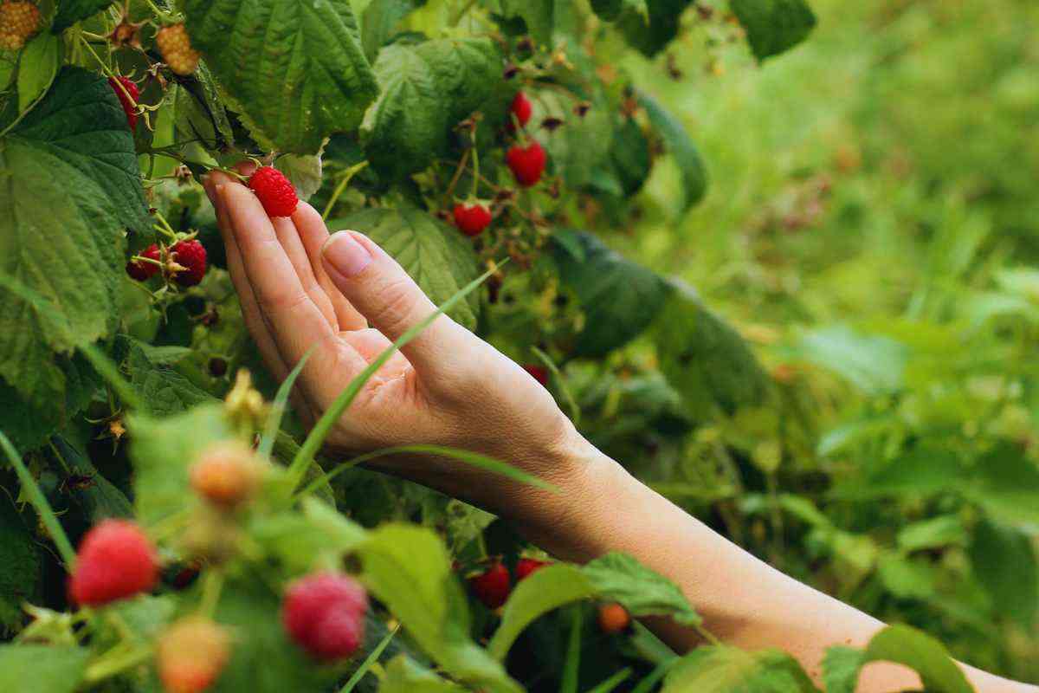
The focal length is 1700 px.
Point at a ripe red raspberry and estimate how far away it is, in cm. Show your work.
Pixel: (325, 614)
Endpoints: (306, 576), (345, 657)
Apparent size = sqrt((345 - 306)^2 + (657 - 576)^2) = 90 px
Physical size: about 2.1 cm
Distance from the camera = focal length * physical size / apparent size = 1700 * 2.1 / 90 = 39.7 cm
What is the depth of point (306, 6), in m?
0.56
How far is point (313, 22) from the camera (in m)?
0.56
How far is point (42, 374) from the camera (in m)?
0.51
